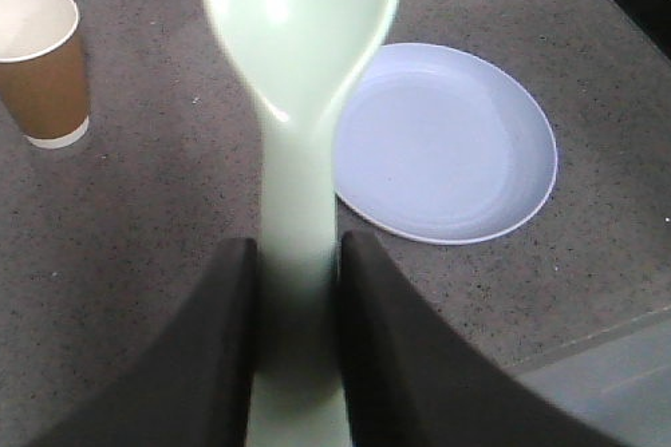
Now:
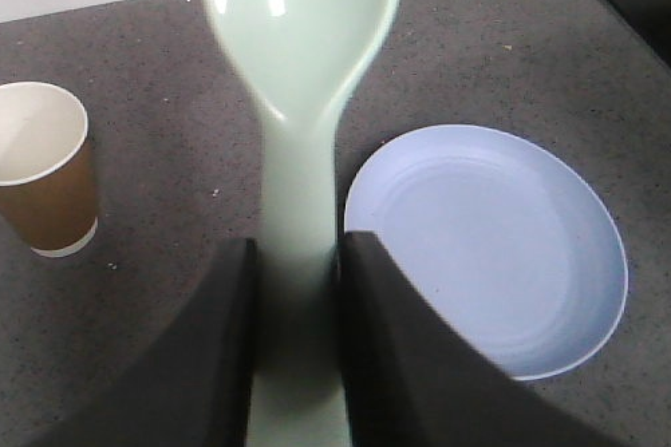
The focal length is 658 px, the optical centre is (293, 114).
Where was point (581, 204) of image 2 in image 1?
[522, 109]
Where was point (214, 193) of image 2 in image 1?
[195, 100]
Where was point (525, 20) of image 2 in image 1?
out of view
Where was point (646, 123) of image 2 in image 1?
[589, 49]
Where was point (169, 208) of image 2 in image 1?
[153, 111]
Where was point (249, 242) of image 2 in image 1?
on the gripper
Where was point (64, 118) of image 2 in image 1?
[59, 16]
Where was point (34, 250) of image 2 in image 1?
[31, 141]
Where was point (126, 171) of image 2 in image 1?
[115, 81]
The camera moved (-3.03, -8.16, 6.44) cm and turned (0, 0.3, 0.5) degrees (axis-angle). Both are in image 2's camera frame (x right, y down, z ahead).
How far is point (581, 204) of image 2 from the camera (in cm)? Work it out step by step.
Same point in image 1: (522, 109)
Lens distortion: small
Corrected for the turn = (522, 109) rotated by (0, -0.3, -0.5) degrees = (518, 107)
Parallax in y = 107 - 204 = -97 px
Pixels from centre = 107 - 114 = -7 px
Depth = (focal length * move down - pixels from centre * move ahead) / parallax = (658 * (-8.16) - (-7) * 6.44) / (-97) = (-5369.28 - (-45.08)) / (-97) = -5324.2 / (-97) = 54.9 cm
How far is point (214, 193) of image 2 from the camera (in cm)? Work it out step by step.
Same point in image 1: (195, 100)
Lens distortion: small
Corrected for the turn = (195, 100) rotated by (0, -0.3, -0.5) degrees = (191, 101)
Parallax in y = 101 - 193 = -92 px
Pixels from centre = 101 - 114 = -13 px
Depth = (focal length * move down - pixels from centre * move ahead) / parallax = (658 * (-8.16) - (-13) * 6.44) / (-92) = (-5369.28 - (-83.72)) / (-92) = -5285.56 / (-92) = 57.5 cm
